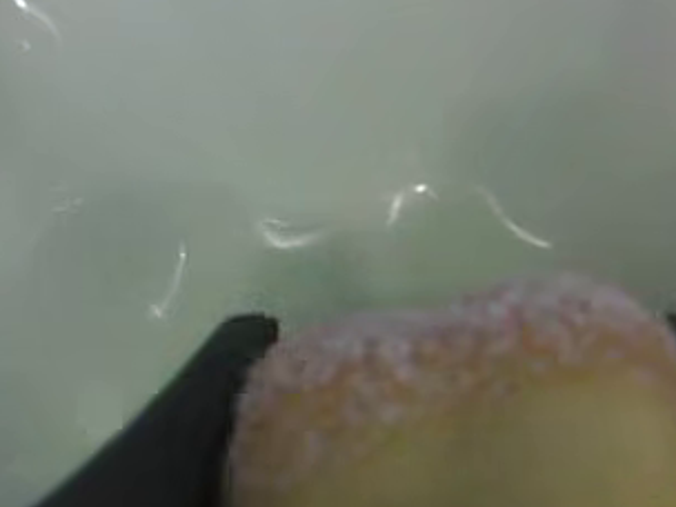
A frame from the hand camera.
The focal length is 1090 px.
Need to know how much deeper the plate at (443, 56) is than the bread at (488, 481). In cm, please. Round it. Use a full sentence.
The depth of the plate at (443, 56) minus the depth of the bread at (488, 481) comes out to 11 centimetres.
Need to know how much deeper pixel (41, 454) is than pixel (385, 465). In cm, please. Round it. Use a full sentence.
The depth of pixel (41, 454) minus the depth of pixel (385, 465) comes out to 11 centimetres.
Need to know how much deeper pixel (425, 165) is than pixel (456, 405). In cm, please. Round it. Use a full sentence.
The depth of pixel (425, 165) minus the depth of pixel (456, 405) comes out to 12 centimetres.
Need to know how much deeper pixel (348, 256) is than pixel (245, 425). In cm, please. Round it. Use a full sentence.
The depth of pixel (348, 256) minus the depth of pixel (245, 425) comes out to 11 centimetres.
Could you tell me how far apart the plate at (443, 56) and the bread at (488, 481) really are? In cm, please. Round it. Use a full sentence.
As the crow flies, the plate at (443, 56) to the bread at (488, 481) is 12 centimetres.
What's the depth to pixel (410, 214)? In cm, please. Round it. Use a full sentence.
The scene depth at pixel (410, 214) is 20 centimetres.
